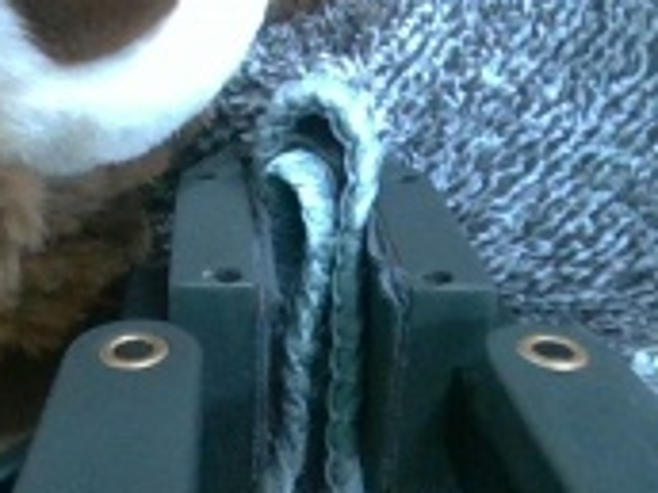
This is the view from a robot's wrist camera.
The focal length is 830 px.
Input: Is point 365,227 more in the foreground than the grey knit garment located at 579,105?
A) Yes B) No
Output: A
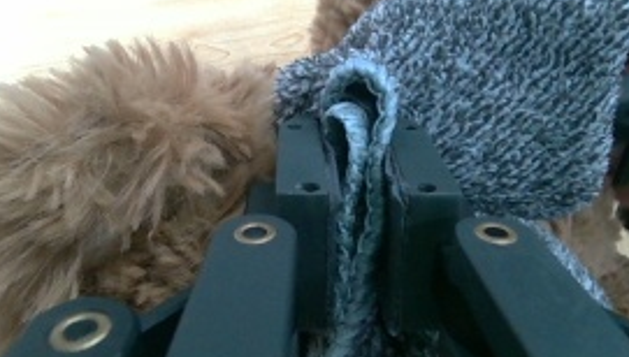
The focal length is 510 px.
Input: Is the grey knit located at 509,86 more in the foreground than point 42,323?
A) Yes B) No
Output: B
